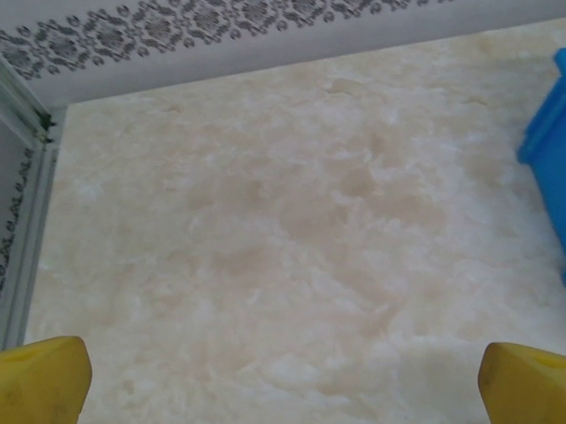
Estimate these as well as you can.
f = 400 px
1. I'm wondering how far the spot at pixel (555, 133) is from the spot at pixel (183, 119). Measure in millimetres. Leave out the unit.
401
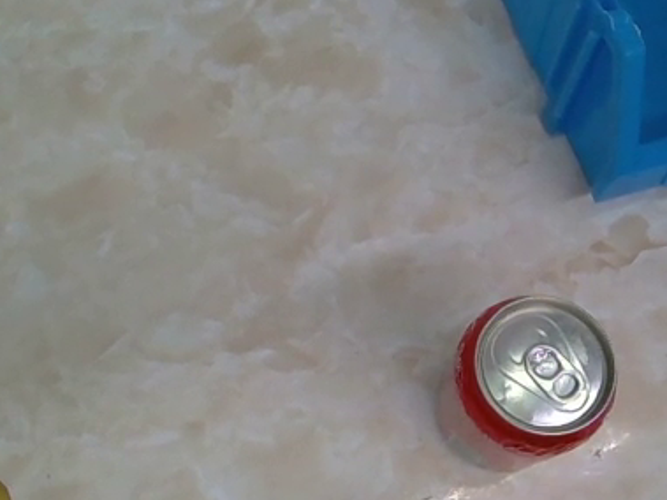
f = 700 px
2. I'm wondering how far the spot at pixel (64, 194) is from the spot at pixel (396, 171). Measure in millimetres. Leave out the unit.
206
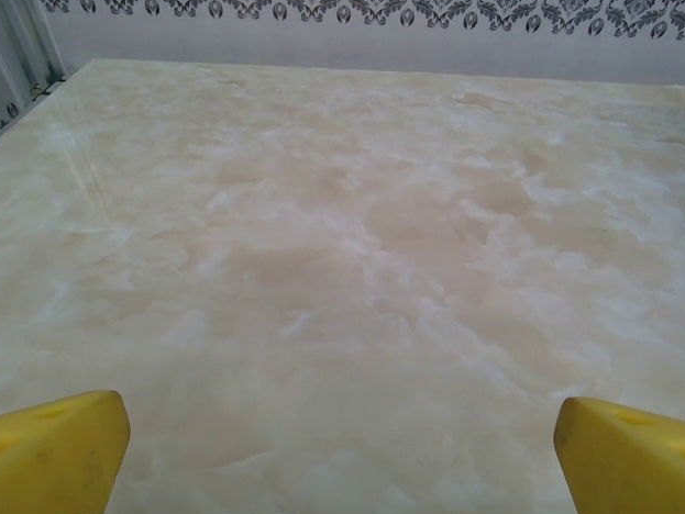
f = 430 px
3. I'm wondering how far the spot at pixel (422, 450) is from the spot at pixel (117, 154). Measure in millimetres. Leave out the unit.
272
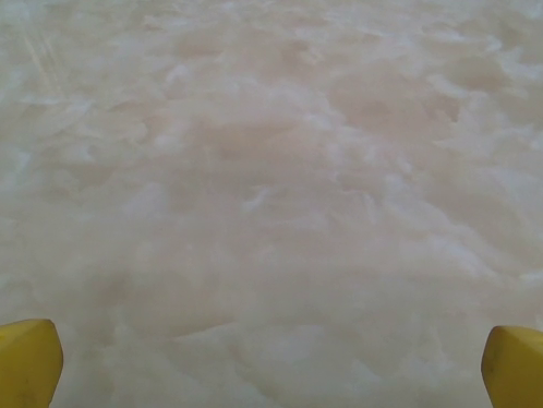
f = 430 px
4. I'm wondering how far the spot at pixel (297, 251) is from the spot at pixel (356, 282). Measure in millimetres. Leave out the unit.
26
